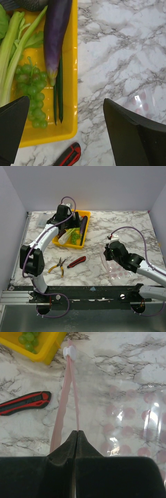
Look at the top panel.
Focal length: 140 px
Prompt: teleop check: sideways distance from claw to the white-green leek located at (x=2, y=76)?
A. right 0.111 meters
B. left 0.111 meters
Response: B

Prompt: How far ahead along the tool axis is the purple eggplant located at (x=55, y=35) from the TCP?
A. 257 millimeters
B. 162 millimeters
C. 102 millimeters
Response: B

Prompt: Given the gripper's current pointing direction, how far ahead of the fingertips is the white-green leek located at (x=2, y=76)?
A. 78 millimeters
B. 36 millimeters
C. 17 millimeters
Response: A

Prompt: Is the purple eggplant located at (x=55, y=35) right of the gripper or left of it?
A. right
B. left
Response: B

